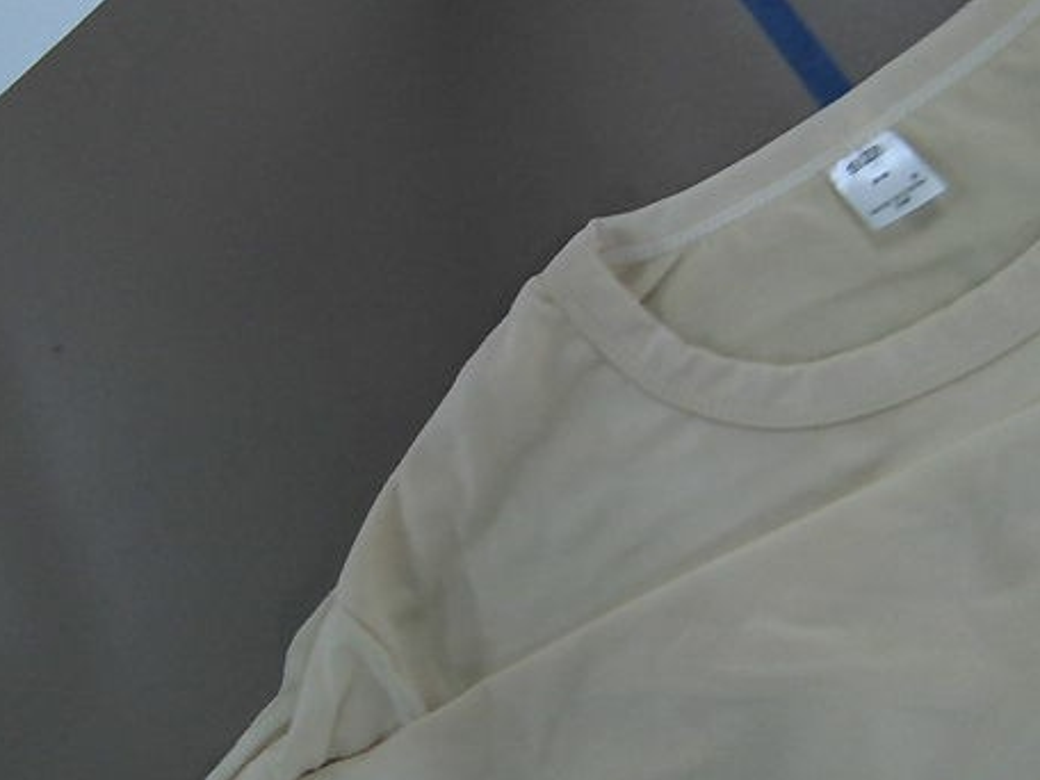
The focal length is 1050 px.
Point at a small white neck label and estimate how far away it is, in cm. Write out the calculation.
Pixel: (883, 179)
Edge pixels: (864, 146), (908, 213)
Size in pixels = sqrt((908 - 864)**2 + (213 - 146)**2) = 80 px
Real size ~ 2.3 cm
Distance from the camera = focal length * real size / size in pixels = 1050 * 2.3 / 80 = 30.2 cm
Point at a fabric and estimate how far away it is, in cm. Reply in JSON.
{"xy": [740, 600], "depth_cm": 28.7}
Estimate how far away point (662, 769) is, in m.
0.287
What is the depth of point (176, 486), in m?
0.381
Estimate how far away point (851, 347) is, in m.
0.290
